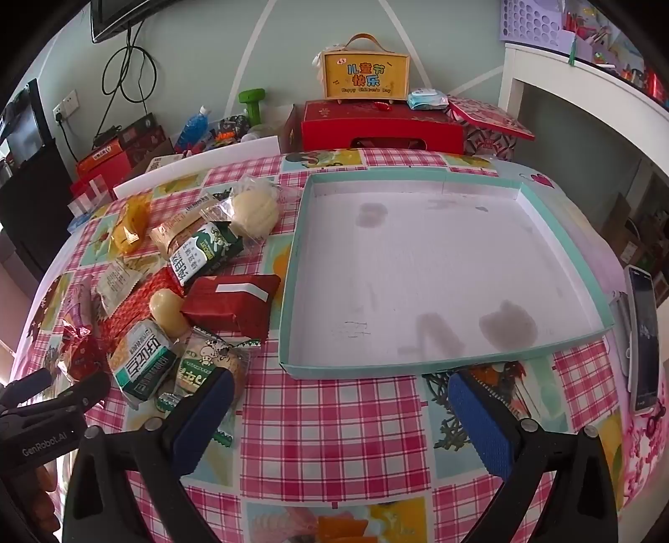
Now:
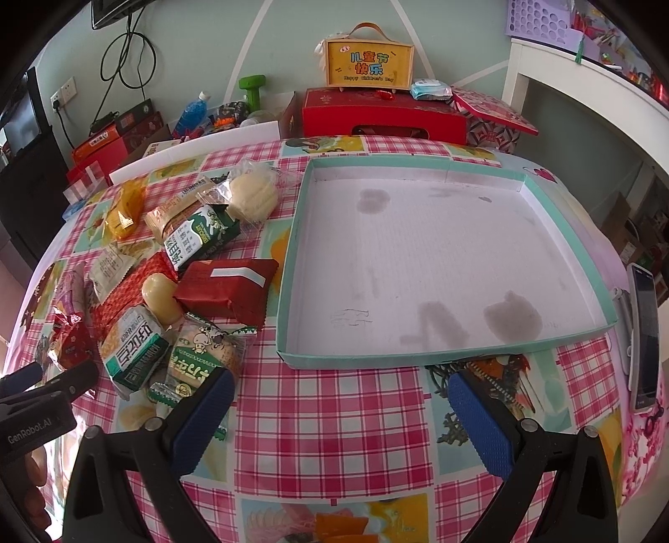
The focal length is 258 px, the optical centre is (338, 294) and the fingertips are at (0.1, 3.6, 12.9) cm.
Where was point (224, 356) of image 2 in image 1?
[230, 368]
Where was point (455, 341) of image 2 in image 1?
[451, 351]
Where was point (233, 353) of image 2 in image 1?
[239, 364]
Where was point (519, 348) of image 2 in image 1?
[515, 356]
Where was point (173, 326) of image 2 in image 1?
[180, 339]
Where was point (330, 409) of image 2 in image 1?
[330, 417]
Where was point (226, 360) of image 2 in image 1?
[232, 371]
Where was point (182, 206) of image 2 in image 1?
[186, 223]
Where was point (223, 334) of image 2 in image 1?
[228, 347]
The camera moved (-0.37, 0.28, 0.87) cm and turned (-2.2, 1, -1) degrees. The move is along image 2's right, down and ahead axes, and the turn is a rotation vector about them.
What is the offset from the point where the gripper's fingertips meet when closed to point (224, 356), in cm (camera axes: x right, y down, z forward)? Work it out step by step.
Match in image 1: (230, 368)
Lens distortion: small
Corrected for the turn = (230, 368) rotated by (2.2, -1, 1) degrees = (225, 356)
Shift in x = 225 - 224 = 1 px, too small to triangulate
Estimated depth ~ 14.9 cm
Right of the camera ~ -7.3 cm
Down from the camera ~ 4.0 cm
Offset = (right, down, depth) - fingertips = (-7.3, 4.0, 14.9) - (0.1, 3.6, 12.9) = (-7.4, 0.4, 2.0) cm
Between the fingers? no
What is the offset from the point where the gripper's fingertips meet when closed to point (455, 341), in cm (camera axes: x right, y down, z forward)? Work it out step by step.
Match in image 1: (451, 351)
Lens distortion: small
Corrected for the turn = (451, 351) rotated by (2.2, -1, 1) degrees = (444, 342)
Shift in x = 444 - 455 = -11 px
Pixels from centre = 444 - 338 = 106 px
Depth = (focal length * move right - pixels from centre * move ahead) / shift = (258 * (-0.37) - 106 * 0.87) / (-11) = (-95.46 - 92.22) / (-11) = -187.68 / (-11) = 17.1 cm
Right of the camera ~ 8.4 cm
Down from the camera ~ 3.4 cm
Offset = (right, down, depth) - fingertips = (8.4, 3.4, 17.1) - (0.1, 3.6, 12.9) = (8.3, -0.2, 4.2) cm
Between the fingers? no
